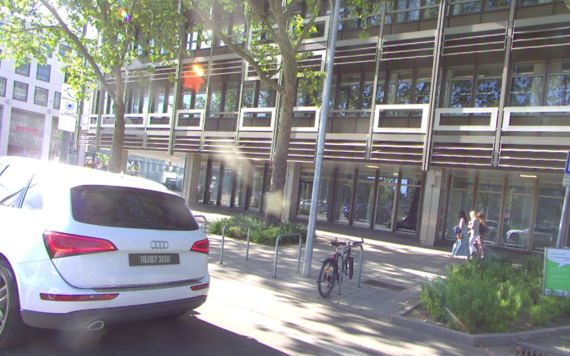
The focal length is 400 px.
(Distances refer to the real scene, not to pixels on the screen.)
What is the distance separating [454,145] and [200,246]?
13.8 meters

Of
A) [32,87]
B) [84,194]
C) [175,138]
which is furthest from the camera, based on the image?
[32,87]

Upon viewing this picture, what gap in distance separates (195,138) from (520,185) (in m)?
17.8

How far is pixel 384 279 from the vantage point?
8.79 m

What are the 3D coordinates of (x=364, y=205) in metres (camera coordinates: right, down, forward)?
(5.41, 1.78, 26.16)

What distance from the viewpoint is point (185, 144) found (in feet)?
77.0

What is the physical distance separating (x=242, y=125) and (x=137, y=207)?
1692 centimetres

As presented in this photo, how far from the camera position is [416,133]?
50.6ft

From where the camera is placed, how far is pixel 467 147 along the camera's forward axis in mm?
14404

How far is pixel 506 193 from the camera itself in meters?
16.9

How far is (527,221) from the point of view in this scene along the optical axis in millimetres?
16500

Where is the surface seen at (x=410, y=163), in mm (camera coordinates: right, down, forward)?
(5345, -582, 16470)

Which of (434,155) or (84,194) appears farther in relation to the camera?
(434,155)

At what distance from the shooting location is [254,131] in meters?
20.3

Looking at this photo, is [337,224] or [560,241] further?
[337,224]

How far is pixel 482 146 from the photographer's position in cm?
1484

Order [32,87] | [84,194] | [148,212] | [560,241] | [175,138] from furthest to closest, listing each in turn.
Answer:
[32,87], [175,138], [560,241], [148,212], [84,194]

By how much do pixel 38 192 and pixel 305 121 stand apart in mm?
16575

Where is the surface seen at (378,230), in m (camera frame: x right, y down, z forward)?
(4.92, 2.65, 20.28)

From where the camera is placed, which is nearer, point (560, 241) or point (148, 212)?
point (148, 212)

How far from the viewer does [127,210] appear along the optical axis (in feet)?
14.3

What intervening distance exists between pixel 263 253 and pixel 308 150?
327 inches

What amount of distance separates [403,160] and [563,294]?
31.1 ft
